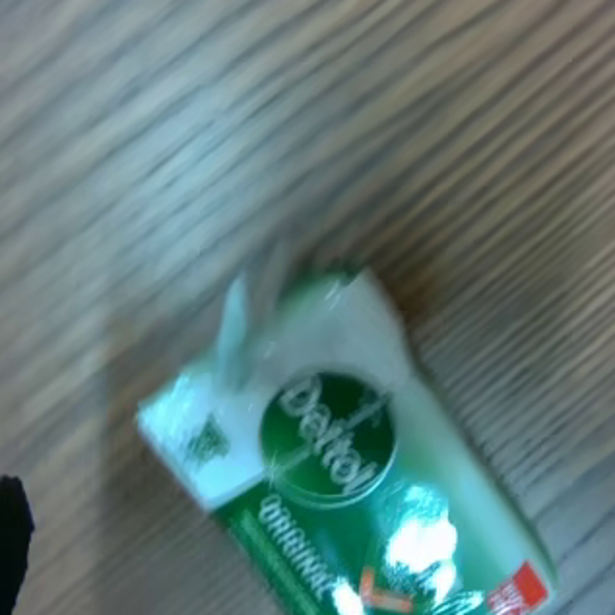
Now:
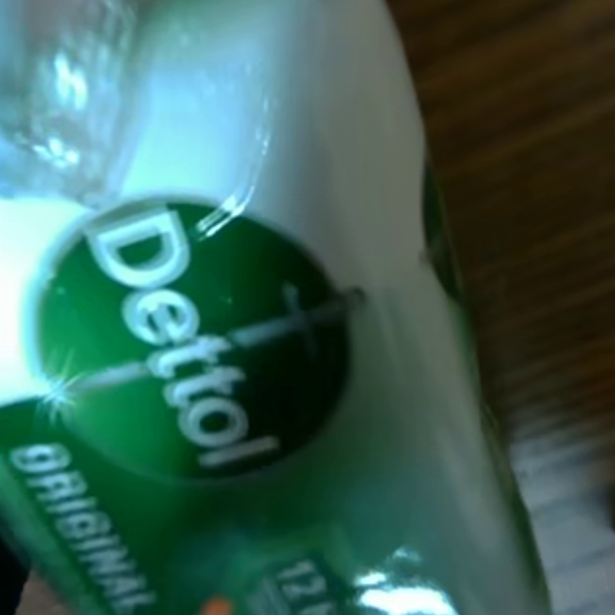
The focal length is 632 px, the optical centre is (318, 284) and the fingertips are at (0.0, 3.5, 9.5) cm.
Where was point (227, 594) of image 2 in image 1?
[370, 567]
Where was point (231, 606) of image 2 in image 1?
[374, 574]
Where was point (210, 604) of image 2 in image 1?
[363, 576]
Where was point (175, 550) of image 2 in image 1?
[341, 546]
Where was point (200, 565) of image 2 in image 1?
[354, 553]
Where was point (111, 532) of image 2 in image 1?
[310, 546]
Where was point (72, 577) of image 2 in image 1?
[292, 583]
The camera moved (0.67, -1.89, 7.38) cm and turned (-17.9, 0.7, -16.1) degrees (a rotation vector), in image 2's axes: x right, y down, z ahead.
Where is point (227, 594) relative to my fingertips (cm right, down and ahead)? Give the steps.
Same point in image 1: (370, 567)
Lens distortion: small
Corrected for the turn = (370, 567) rotated by (17.9, -0.7, 16.1) degrees = (311, 357)
Parallax in y = 357 - 594 = -237 px
Pixels from centre = 357 - 284 = 73 px
Depth = (focal length * move down - pixels from centre * move ahead) / parallax = (632 * (-1.89) - 73 * 7.38) / (-237) = (-1194.48 - 538.74) / (-237) = -1733.22 / (-237) = 7.3 cm
Right of the camera = (x - centre x) * depth / focal length = (227 - 318) * 7.3 / 632 = -1.1 cm
Down from the camera = (y - centre y) * depth / focal length = (594 - 284) * 7.3 / 632 = 3.6 cm
Offset = (right, down, depth) - fingertips = (-1.1, 3.6, 7.3) - (0.0, 3.5, 9.5) = (-1.1, 0.1, -2.2) cm
Between the fingers? yes
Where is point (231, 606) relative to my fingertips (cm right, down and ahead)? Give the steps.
Same point in image 1: (374, 574)
Lens distortion: small
Corrected for the turn = (374, 574) rotated by (17.9, -0.7, 16.1) degrees = (313, 364)
Parallax in y = 364 - 606 = -242 px
Pixels from centre = 364 - 284 = 80 px
Depth = (focal length * move down - pixels from centre * move ahead) / parallax = (632 * (-1.89) - 80 * 7.38) / (-242) = (-1194.48 - 590.4) / (-242) = -1784.88 / (-242) = 7.4 cm
Right of the camera = (x - centre x) * depth / focal length = (231 - 318) * 7.4 / 632 = -1.0 cm
Down from the camera = (y - centre y) * depth / focal length = (606 - 284) * 7.4 / 632 = 3.8 cm
Offset = (right, down, depth) - fingertips = (-1.0, 3.8, 7.4) - (0.0, 3.5, 9.5) = (-1.0, 0.3, -2.1) cm
Between the fingers? yes
